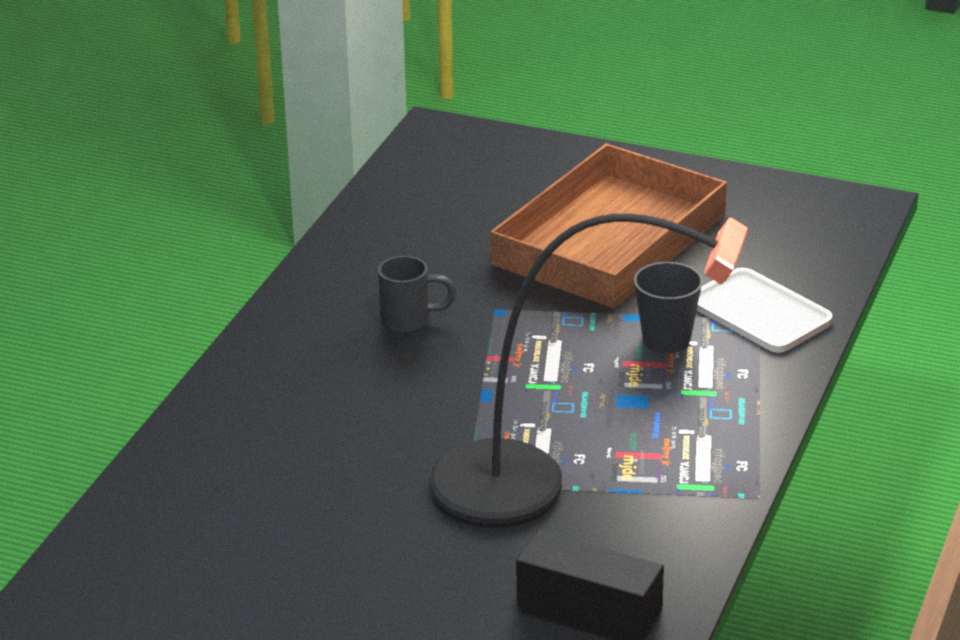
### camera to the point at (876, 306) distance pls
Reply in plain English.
441 cm, roughly.

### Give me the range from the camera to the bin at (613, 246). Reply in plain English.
I'd estimate 342 cm.

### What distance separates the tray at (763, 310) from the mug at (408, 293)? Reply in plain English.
48 cm or so.

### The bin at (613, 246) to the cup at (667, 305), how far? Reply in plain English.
Just about 29 cm.

